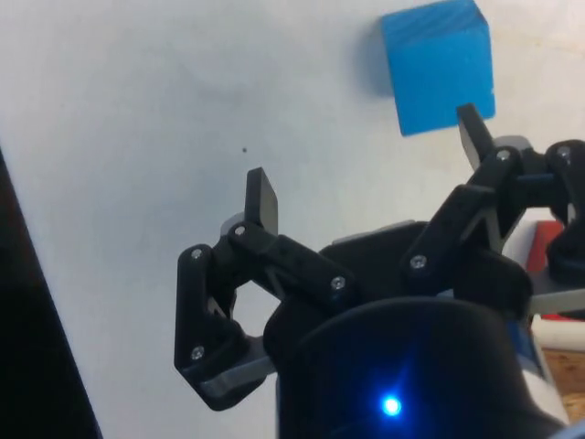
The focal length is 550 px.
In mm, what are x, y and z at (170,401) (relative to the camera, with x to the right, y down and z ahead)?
(-123, 170, 553)

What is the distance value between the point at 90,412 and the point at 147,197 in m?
0.309

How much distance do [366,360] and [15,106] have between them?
0.336m

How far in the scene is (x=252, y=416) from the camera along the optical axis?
558mm

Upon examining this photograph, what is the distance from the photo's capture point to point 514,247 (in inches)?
15.77

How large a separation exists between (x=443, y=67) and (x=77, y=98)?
0.227 meters

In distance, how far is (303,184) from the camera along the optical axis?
38.2 centimetres

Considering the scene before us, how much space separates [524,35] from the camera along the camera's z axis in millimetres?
309

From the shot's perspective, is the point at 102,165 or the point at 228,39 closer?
the point at 228,39

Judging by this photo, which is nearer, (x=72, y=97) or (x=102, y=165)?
(x=72, y=97)

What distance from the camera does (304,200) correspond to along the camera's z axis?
1.281 feet

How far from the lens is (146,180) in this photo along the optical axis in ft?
1.285

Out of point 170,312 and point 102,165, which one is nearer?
point 102,165

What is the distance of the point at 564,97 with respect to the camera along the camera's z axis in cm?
32.9

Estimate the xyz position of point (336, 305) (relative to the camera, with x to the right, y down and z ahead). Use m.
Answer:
(0.010, 0.019, 0.135)

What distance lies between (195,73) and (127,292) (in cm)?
20.8

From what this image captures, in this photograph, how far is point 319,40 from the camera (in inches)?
12.62

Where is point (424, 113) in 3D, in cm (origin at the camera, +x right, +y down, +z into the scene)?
(6.7, -6.0, 28.8)

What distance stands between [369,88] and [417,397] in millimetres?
260

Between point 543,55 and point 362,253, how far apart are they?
229mm

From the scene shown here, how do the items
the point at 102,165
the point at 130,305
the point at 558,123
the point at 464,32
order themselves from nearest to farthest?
the point at 464,32
the point at 558,123
the point at 102,165
the point at 130,305

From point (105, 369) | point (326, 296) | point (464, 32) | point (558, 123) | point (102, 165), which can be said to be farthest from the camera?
point (105, 369)

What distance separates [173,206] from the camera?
403 millimetres
